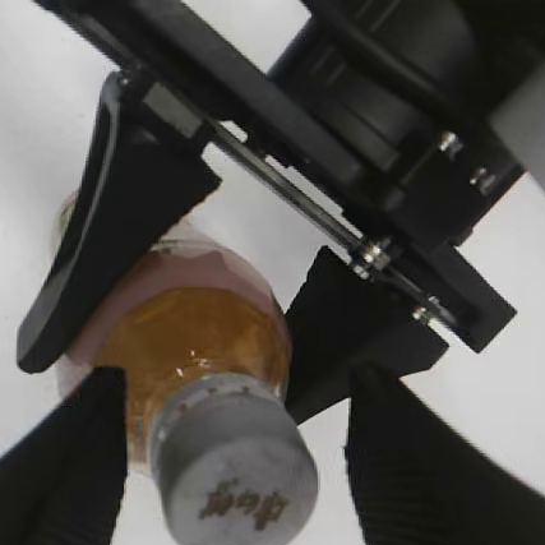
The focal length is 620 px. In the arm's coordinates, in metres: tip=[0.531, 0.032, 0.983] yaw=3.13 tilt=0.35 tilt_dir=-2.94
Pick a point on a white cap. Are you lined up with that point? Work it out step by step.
White cap: pixel (235, 490)
Where the gripper would land: (241, 414)
Offset right in the image: about -0.005 m
Offset up in the image: about -0.009 m
Image right, in the arm's axes = (cos(yaw), sin(yaw)) = (cos(3.13), sin(3.13)) = (-1.000, 0.012)
Image up, in the arm's axes = (-sin(yaw), cos(yaw)) = (-0.012, -1.000)
Move = offset right * image right + offset up * image up = -0.005 * (-1.000, 0.012) + (-0.009) * (-0.012, -1.000) = (0.005, 0.009) m
Target = tip + move = (0.531, 0.032) + (0.005, 0.009) = (0.536, 0.041) m
Distance to move = sqrt(0.005^2 + 0.009^2) = 0.010 m
Lined up (within 0.02 m)? 0.010 < 0.02, so yes
